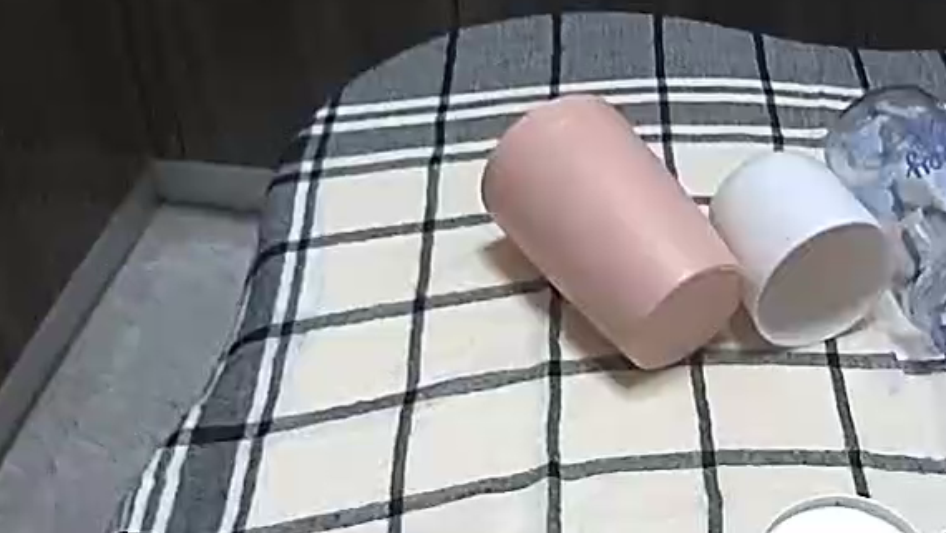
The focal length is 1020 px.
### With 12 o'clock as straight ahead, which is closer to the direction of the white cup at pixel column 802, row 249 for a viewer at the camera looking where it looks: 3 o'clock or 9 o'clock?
3 o'clock

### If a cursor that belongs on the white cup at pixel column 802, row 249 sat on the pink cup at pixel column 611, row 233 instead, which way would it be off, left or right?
Left

